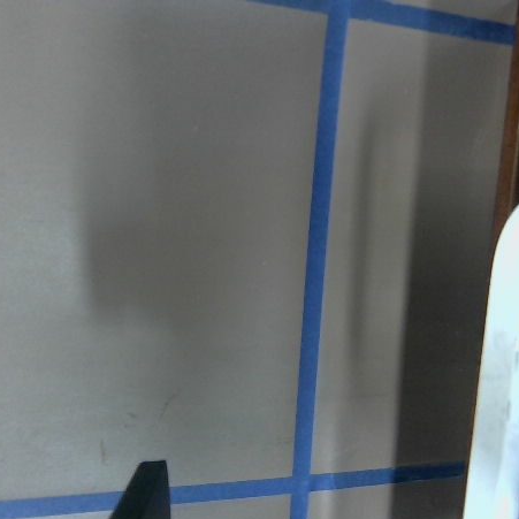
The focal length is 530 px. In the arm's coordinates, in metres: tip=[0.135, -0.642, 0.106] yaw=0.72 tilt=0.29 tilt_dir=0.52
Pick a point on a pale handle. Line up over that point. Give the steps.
Pale handle: at (513, 345)
Where the gripper would land: (248, 357)
Gap right in the image: about 0.037 m
Gap up in the image: about 0.045 m
Image right, in the arm's axes = (cos(yaw), sin(yaw)) = (cos(0.72), sin(0.72)) = (0.752, 0.659)
Image up, in the arm's axes = (-sin(yaw), cos(yaw)) = (-0.659, 0.752)
Move = gap right * image right + gap up * image up = 0.037 * (0.752, 0.659) + 0.045 * (-0.659, 0.752) = (-0.002, 0.058) m
Goal = tip + move = (0.135, -0.642) + (-0.002, 0.058) = (0.133, -0.584) m
Length of the move = sqrt((-0.002)^2 + 0.058^2) = 0.058 m
Lined up before the move (within 0.02 m)? 0.058 >= 0.02, so no
